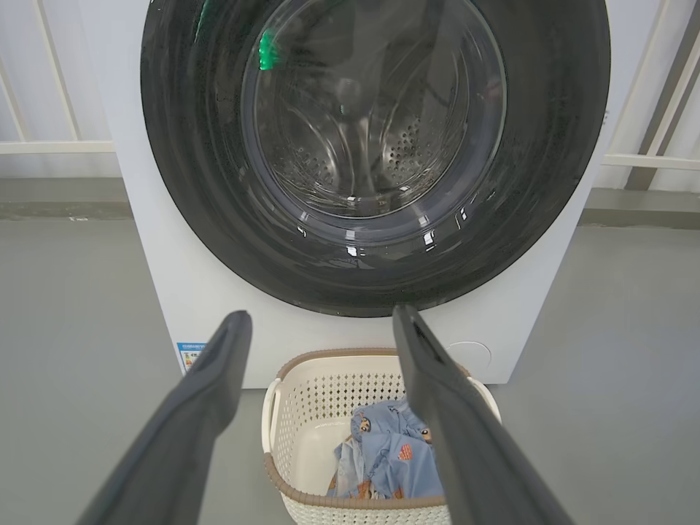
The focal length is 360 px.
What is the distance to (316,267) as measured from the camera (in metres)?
0.46

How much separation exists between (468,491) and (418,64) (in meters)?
0.43

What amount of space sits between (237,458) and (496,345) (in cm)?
44.2

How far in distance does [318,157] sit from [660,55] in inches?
55.79

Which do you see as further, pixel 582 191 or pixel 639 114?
pixel 639 114

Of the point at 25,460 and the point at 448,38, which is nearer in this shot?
the point at 448,38

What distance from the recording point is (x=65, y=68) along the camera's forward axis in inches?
40.75

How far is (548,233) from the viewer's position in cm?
49.5

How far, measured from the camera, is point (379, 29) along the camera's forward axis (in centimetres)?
37.6

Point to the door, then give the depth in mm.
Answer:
[194, 161], 375 mm

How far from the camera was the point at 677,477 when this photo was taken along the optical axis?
54.4cm

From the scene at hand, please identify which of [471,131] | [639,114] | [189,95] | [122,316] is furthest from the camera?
[639,114]

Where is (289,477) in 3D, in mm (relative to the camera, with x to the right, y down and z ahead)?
(-85, 302, 503)

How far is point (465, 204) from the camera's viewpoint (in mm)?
456

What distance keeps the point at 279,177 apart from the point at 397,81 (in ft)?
0.59

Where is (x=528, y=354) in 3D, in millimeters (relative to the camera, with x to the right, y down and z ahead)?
(360, 186, 750)

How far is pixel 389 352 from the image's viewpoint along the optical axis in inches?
21.88

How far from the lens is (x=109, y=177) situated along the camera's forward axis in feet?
4.38
